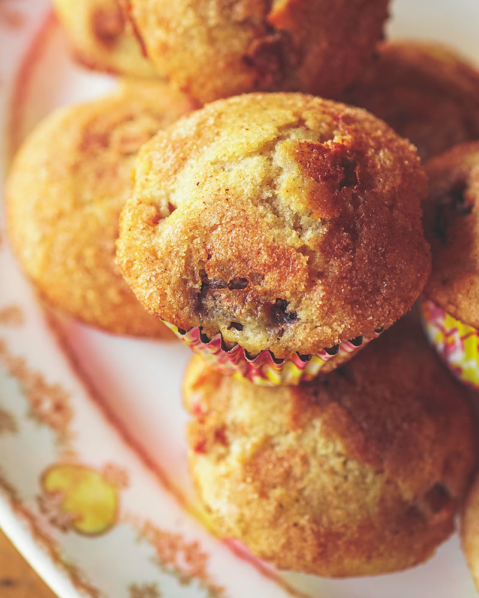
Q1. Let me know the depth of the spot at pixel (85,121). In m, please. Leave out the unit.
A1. 0.291

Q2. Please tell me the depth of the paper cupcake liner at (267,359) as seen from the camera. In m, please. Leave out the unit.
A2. 0.226

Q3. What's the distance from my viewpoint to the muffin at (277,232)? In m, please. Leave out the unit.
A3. 0.210

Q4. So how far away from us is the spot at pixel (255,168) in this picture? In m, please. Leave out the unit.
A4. 0.213

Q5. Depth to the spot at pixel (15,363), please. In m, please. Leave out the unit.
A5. 0.289

